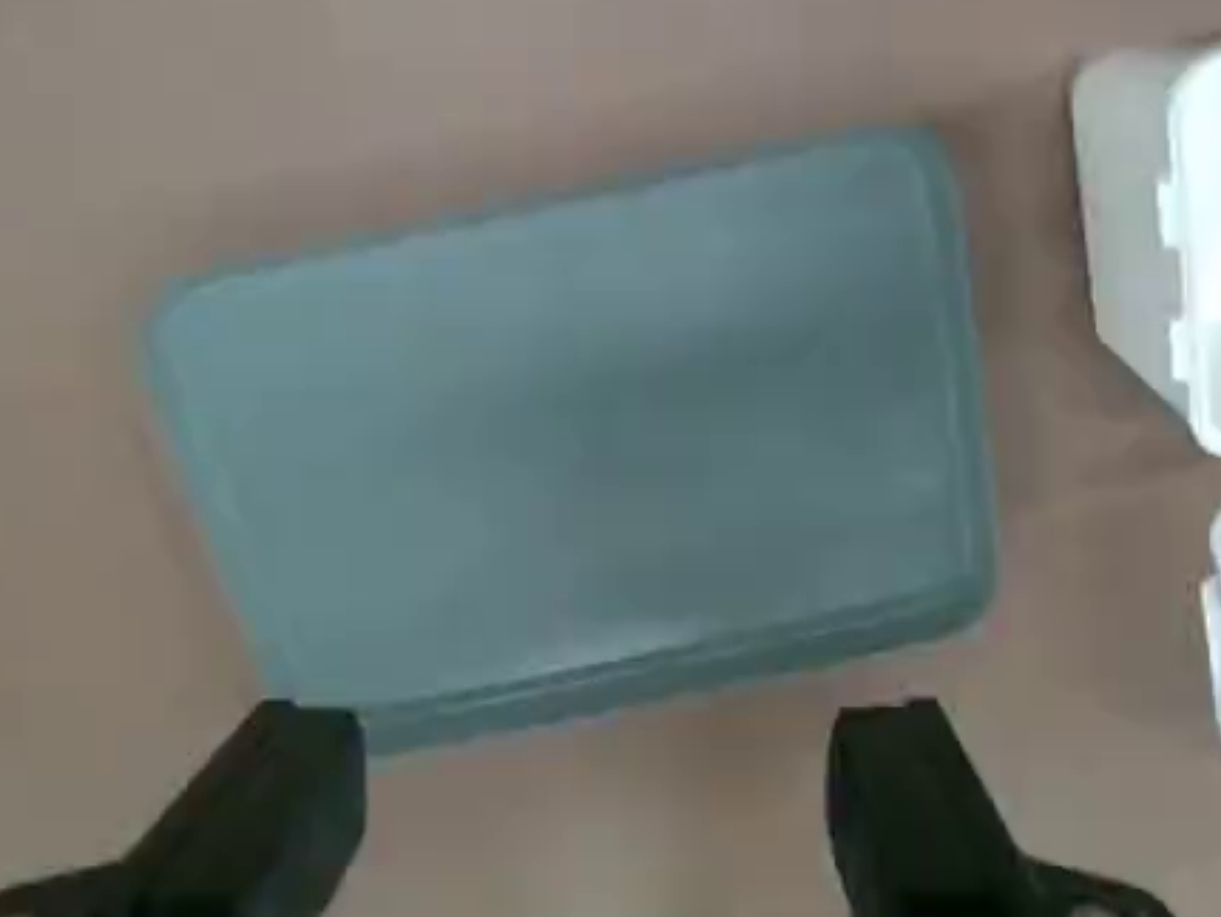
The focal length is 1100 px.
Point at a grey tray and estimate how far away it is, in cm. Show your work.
Location: (628, 444)
Opposite edges: (209, 538), (974, 368)
Size in the image = sqrt((974 - 209)^2 + (538 - 368)^2) = 784 px
Actual size: about 35.3 cm
Distance = focal length * actual size / size in the image = 1100 * 35.3 / 784 = 49.5 cm
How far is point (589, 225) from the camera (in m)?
0.459
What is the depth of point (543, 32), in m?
0.439
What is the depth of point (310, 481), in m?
0.490
